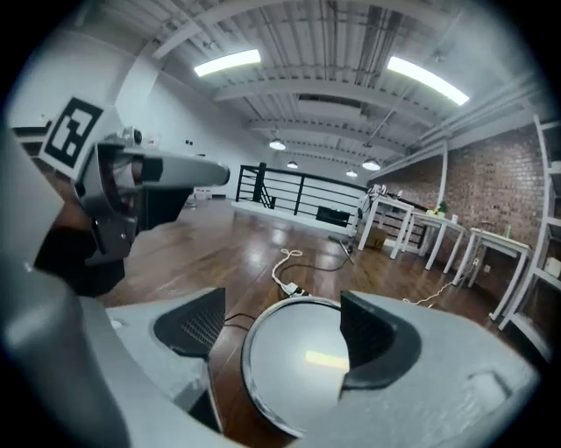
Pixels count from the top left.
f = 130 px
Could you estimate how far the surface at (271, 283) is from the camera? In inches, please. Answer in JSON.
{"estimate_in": 27.8}

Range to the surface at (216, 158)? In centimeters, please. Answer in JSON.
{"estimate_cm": 336.7}

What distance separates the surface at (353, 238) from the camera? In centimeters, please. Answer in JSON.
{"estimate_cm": 220.7}

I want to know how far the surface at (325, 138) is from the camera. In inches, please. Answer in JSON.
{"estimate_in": 179.2}

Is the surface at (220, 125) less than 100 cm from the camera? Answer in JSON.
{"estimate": false}

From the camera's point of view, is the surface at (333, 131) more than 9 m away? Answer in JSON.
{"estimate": false}

